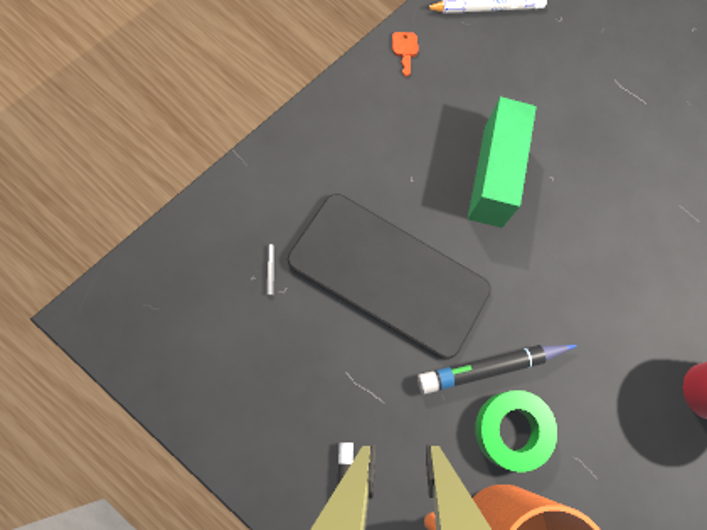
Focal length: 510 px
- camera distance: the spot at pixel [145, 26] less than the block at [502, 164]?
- nope
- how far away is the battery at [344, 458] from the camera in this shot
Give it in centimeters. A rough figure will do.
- ~37 cm
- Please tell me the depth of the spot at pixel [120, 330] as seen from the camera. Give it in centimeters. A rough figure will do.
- ~41 cm
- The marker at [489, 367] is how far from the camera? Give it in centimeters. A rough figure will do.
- ~39 cm
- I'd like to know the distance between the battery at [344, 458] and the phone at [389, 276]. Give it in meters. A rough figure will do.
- ~0.14 m
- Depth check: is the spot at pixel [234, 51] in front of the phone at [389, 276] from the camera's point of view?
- nope
